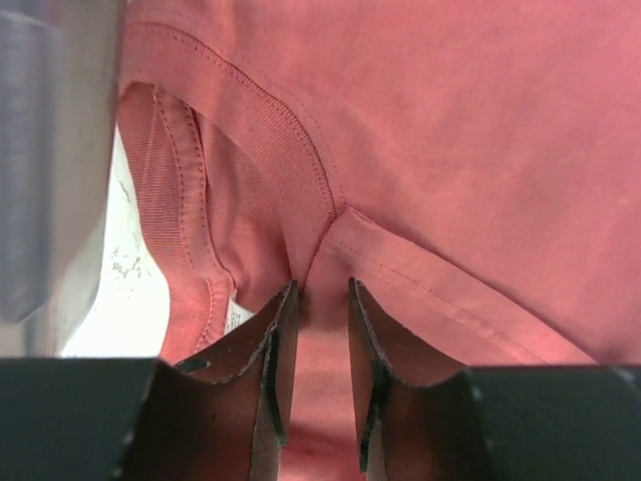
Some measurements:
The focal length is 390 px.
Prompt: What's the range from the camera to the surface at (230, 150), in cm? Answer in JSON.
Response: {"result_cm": 13.7}

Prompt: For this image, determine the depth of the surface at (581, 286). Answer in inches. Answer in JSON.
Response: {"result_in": 6.6}

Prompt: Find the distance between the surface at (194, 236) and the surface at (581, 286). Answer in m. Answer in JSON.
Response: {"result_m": 0.161}

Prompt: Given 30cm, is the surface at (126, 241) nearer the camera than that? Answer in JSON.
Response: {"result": true}

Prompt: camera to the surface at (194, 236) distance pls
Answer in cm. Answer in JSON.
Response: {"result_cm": 14.4}

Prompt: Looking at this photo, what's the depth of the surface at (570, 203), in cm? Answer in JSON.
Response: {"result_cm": 15.4}

